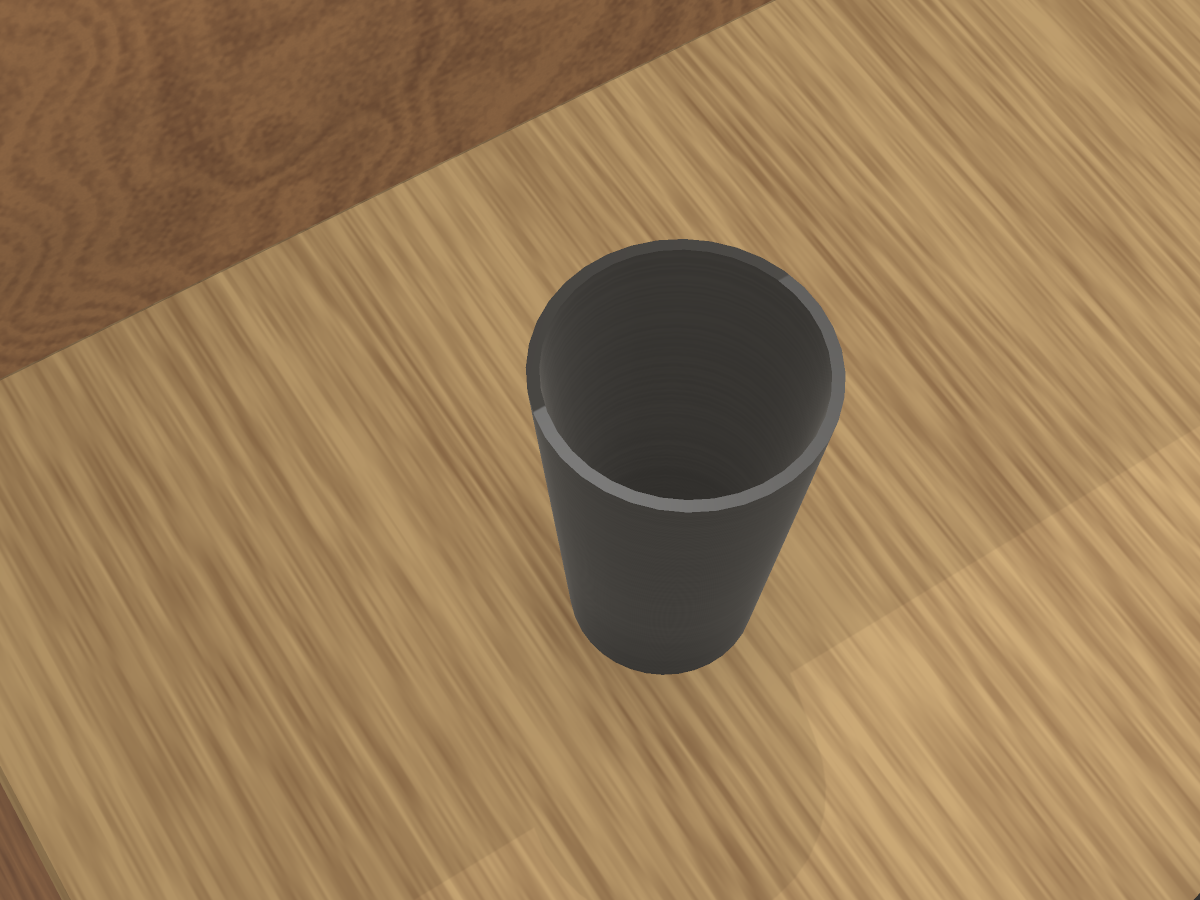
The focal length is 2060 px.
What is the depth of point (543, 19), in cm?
66.5
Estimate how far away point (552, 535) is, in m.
0.564
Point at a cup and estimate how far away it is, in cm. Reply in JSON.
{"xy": [682, 420], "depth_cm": 52.8}
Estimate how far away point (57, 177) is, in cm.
59.2
